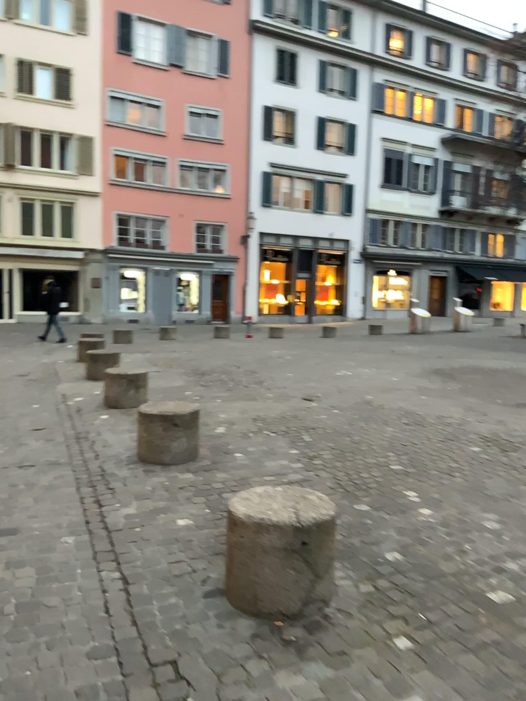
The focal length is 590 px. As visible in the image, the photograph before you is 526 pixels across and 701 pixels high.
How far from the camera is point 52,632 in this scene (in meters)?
2.23

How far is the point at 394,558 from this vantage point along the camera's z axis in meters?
2.91

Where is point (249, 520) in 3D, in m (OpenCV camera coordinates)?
(-0.05, 0.74, 2.44)

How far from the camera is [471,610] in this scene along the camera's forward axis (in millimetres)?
2469

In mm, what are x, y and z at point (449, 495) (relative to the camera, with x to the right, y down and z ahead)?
(1219, 994, 3805)

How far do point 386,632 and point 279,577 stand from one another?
18.2 inches

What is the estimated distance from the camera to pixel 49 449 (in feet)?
14.5

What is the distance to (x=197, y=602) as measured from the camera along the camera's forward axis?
247 cm

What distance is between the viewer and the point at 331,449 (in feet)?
15.4

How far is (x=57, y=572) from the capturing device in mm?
2686

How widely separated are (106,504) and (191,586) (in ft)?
3.66

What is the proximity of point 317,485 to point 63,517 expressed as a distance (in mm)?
1657

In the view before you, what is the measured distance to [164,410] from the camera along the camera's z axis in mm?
4461

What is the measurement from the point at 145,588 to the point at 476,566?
1583 mm

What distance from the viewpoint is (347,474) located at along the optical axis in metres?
4.18

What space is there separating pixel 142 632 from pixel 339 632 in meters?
0.77

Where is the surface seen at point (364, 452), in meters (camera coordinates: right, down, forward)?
(0.82, 0.87, 4.66)
